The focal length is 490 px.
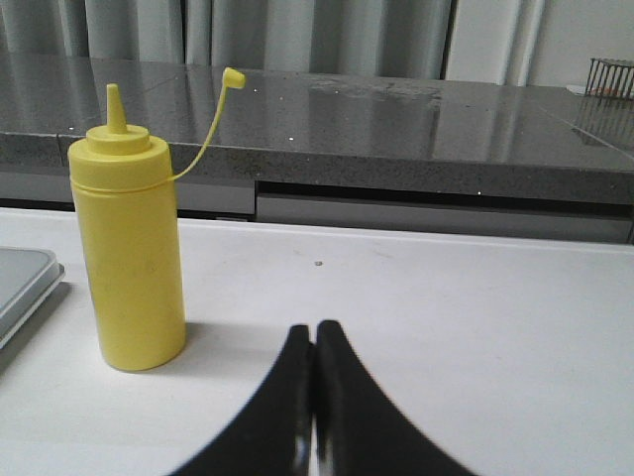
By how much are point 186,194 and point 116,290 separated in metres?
0.285

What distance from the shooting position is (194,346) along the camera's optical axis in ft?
1.266

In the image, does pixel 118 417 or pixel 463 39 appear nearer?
pixel 118 417

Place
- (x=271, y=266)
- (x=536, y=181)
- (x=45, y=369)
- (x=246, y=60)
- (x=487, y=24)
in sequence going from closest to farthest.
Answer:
1. (x=45, y=369)
2. (x=271, y=266)
3. (x=536, y=181)
4. (x=487, y=24)
5. (x=246, y=60)

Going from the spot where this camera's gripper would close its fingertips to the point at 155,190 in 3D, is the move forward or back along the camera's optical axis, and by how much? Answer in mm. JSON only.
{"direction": "forward", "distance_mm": 193}

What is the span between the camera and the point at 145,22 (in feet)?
3.541

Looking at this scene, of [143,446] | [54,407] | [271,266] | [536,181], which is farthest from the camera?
[536,181]

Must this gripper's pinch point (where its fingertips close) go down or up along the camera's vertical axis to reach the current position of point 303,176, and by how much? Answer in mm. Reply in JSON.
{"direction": "up", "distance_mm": 90}

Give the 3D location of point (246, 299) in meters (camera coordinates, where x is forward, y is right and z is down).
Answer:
(0.450, -0.063, 0.068)

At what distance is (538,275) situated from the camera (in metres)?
0.515

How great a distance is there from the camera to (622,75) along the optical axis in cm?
98.8

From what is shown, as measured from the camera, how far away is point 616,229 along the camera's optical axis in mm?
591

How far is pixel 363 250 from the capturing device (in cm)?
54.6

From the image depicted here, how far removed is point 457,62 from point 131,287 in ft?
3.156

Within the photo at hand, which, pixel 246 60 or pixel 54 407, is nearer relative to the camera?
pixel 54 407

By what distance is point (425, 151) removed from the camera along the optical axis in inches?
22.86

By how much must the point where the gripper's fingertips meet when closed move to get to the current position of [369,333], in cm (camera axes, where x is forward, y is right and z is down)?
(29.7, 4.3, 5.9)

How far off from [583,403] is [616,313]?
144 mm

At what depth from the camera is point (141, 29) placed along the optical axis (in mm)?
1088

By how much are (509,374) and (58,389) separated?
1.073 ft

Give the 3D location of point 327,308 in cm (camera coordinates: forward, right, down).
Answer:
(44.3, 1.2, 7.5)

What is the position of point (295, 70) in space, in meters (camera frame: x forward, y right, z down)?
(1.116, -0.042, -0.355)

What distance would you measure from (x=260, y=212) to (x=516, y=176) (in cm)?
30.1

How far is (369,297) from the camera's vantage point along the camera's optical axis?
46.1 centimetres

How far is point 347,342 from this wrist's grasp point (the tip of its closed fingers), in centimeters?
1.9

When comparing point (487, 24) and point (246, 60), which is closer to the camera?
point (487, 24)

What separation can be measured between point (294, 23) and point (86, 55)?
481 millimetres
